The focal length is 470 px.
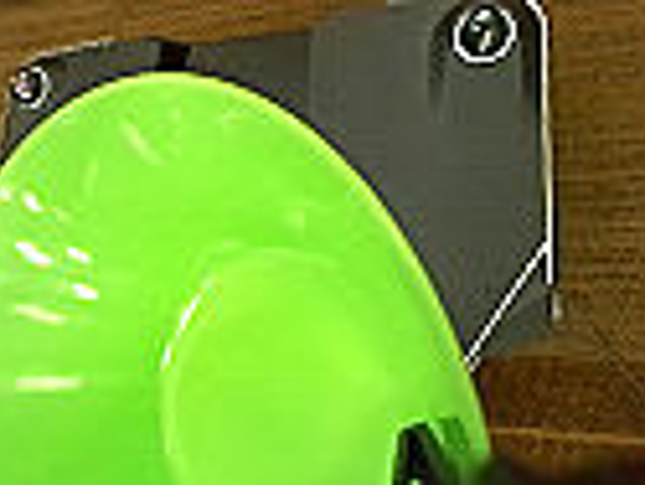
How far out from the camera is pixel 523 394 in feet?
2.098

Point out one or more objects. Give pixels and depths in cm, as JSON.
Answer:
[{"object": "bright green bowl", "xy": [193, 296], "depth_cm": 18.9}]

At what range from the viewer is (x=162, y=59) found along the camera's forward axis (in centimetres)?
56.7

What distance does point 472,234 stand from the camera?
0.390 m

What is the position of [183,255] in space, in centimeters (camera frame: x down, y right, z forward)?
(0.5, -5.3, 18.5)

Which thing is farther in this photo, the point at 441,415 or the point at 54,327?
the point at 54,327

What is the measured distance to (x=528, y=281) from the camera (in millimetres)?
370

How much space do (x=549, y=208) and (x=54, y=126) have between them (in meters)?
0.348

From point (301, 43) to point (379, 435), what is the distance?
0.486m

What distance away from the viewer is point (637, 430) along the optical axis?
601 mm

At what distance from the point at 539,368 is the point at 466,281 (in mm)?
323

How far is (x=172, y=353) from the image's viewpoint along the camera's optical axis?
189 mm

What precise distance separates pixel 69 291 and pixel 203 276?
0.157 feet

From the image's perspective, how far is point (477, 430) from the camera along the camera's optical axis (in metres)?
0.107

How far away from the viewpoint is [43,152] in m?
0.167

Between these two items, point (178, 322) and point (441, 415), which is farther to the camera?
point (178, 322)

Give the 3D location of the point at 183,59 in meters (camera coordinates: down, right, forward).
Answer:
(-0.229, -0.171, 0.598)

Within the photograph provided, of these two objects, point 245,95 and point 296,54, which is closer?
point 245,95
